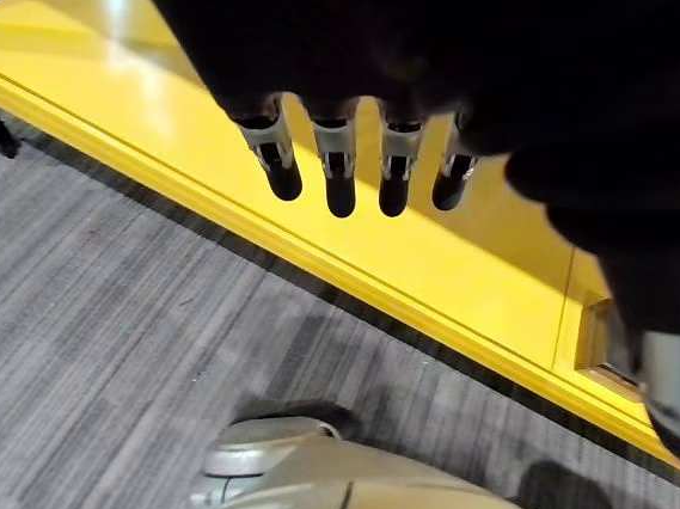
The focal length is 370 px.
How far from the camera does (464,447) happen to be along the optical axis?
0.577 metres

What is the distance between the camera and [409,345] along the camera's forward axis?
639 mm

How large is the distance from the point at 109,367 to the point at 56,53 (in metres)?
0.425

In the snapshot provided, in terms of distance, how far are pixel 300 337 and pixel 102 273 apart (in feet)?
1.071

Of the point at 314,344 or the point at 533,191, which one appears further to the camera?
the point at 314,344

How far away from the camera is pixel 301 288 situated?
65.4cm

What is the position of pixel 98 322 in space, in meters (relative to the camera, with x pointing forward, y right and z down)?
(0.572, -0.361, 0.103)

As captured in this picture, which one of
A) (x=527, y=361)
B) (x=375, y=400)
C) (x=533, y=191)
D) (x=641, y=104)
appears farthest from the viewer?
(x=375, y=400)

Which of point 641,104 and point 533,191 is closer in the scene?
point 641,104

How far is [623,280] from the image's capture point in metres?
0.106

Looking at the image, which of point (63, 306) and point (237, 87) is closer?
point (237, 87)

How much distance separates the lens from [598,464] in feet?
1.944

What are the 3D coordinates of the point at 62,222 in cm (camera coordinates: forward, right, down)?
(62.9, -44.3, -4.9)

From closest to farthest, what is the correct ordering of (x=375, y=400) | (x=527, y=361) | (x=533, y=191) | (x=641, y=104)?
(x=641, y=104) < (x=533, y=191) < (x=527, y=361) < (x=375, y=400)

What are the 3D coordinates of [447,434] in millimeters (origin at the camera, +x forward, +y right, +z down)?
(582, 178, 297)

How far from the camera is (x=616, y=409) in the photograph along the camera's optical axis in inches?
16.96

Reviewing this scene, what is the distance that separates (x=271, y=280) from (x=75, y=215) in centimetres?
33.0

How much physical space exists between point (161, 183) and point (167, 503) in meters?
0.416

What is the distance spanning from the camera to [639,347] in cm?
12.6

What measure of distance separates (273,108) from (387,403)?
571mm

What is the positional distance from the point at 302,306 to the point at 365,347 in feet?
0.421

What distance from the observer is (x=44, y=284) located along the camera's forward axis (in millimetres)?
581

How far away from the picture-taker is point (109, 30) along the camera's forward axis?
561 mm
